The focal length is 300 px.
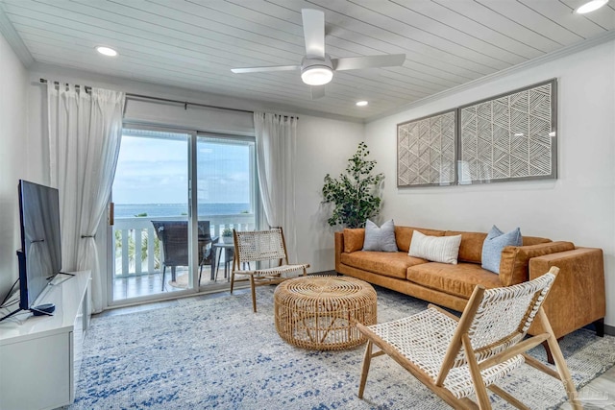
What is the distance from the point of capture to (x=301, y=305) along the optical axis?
7.57 ft

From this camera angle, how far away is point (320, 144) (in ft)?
15.0

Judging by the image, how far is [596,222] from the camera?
2.54 meters

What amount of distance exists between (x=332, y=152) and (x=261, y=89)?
5.00 feet

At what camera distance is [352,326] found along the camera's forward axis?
2.29 metres

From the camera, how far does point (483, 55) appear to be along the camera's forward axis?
280 cm

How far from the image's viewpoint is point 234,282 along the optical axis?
399cm

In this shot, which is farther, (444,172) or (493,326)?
(444,172)

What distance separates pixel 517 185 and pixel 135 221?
13.6 ft

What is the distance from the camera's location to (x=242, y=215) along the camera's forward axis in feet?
13.5

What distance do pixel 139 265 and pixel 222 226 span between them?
3.41ft

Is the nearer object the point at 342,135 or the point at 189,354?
the point at 189,354

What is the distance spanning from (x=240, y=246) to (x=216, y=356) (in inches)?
62.4

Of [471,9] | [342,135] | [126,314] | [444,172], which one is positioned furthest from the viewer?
[342,135]

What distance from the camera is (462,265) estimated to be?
311cm

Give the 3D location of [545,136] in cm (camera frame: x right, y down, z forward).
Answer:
(224, -64, 284)

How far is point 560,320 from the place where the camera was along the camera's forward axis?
85.0 inches

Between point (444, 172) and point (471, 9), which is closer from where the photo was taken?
point (471, 9)

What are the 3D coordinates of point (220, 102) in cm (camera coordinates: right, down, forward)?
(-110, -130, 381)

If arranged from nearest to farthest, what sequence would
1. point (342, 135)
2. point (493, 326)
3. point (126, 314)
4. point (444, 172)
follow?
point (493, 326), point (126, 314), point (444, 172), point (342, 135)

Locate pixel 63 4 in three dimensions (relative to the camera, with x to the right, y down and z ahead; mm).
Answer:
(-1632, -1345, 2021)

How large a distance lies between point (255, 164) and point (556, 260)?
335 cm

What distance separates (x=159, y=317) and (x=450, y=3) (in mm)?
3627
